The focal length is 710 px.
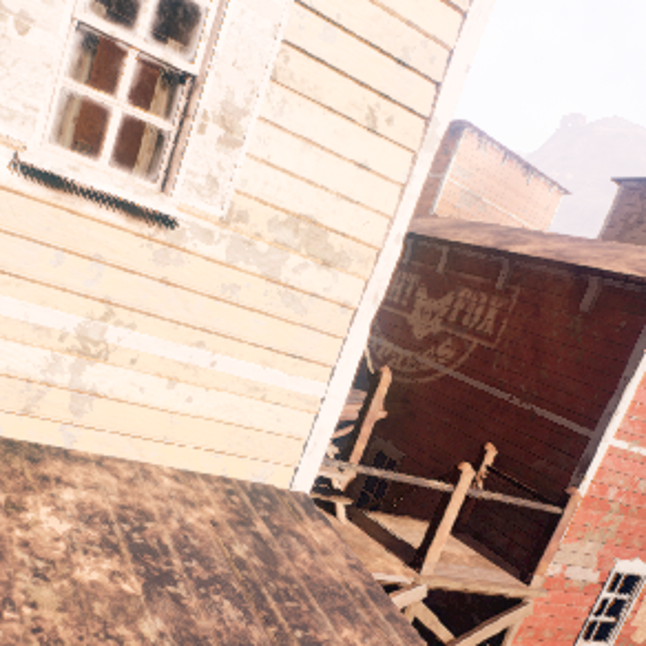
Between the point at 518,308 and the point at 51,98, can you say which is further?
the point at 518,308

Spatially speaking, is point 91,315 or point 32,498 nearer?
point 32,498

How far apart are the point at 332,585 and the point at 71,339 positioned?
2.12m

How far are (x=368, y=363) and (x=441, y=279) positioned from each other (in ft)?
18.8

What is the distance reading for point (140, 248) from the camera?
424 centimetres

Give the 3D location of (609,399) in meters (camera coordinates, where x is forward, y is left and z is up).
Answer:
(9.93, -3.85, -1.12)

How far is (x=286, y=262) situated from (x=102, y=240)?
3.90ft

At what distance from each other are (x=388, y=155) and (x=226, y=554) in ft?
9.07

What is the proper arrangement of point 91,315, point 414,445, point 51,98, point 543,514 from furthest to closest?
point 414,445
point 543,514
point 91,315
point 51,98

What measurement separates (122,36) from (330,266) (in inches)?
71.5

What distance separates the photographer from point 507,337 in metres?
11.8

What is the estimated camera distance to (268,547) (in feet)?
13.4

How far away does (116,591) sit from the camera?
10.0ft

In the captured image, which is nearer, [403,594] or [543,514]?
[403,594]

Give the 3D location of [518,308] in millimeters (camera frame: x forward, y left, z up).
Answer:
(11776, -3062, 118)

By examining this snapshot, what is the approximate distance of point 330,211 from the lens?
481 cm

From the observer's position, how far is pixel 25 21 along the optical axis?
3708 millimetres

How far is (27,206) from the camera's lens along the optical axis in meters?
3.90

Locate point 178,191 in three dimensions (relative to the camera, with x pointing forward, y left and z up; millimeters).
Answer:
(4209, 846, 717)

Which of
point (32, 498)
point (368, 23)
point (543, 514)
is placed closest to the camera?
point (32, 498)

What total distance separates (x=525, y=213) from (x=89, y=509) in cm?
3379

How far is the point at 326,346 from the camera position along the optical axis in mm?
5012

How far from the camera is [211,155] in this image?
4296 mm
